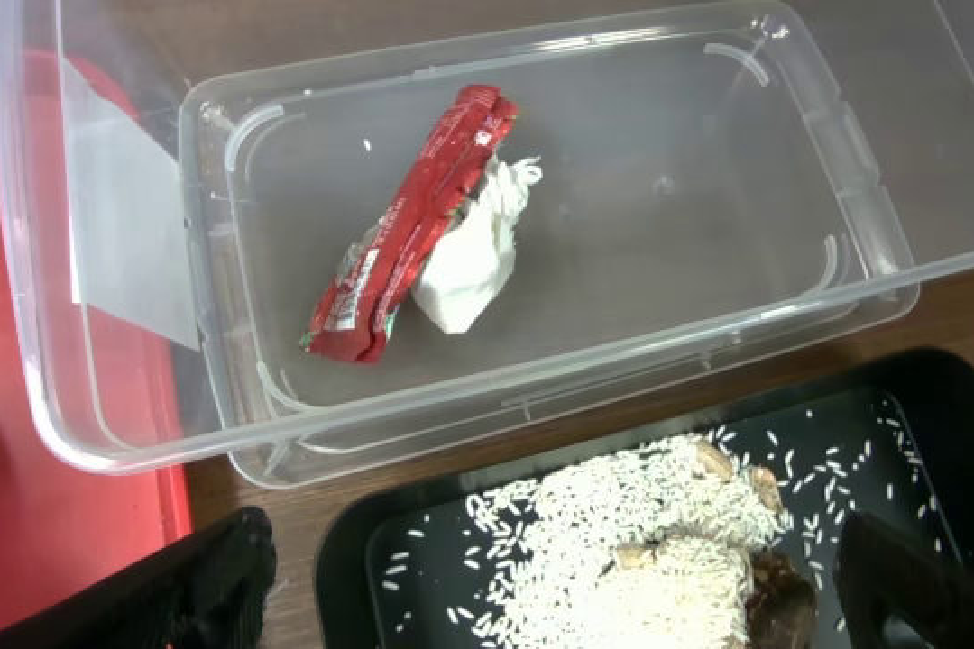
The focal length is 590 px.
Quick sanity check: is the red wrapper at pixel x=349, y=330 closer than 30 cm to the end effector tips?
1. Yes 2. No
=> 1. Yes
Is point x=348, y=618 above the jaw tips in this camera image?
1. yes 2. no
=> 2. no
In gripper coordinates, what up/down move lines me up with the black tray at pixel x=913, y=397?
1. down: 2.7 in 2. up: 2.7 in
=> 1. down: 2.7 in
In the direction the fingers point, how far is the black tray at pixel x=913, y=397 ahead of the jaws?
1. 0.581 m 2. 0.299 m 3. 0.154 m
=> 3. 0.154 m
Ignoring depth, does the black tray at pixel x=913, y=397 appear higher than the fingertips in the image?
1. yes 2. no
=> 1. yes
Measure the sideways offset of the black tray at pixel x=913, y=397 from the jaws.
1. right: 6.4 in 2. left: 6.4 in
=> 1. right: 6.4 in
